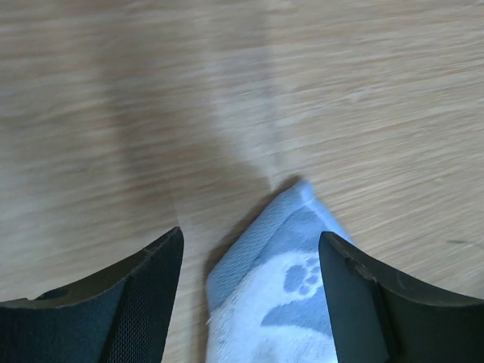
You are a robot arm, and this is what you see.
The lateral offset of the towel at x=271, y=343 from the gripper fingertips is 1.0 centimetres right.
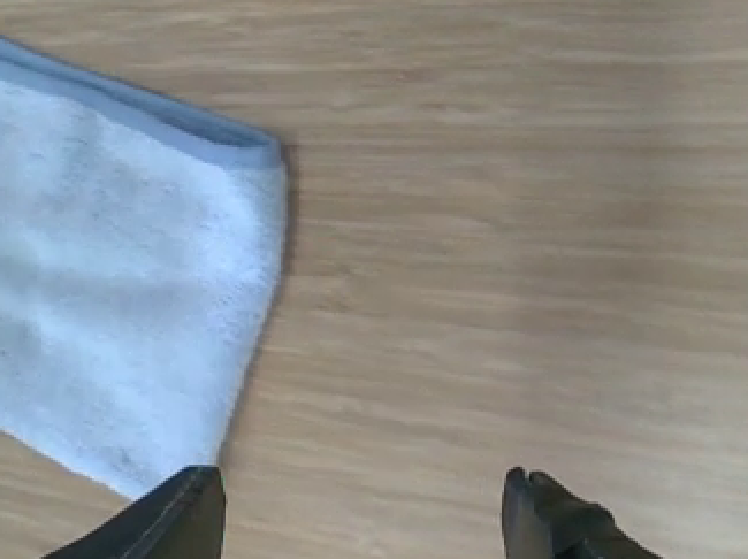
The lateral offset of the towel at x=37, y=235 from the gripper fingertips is 13.0 centimetres left.
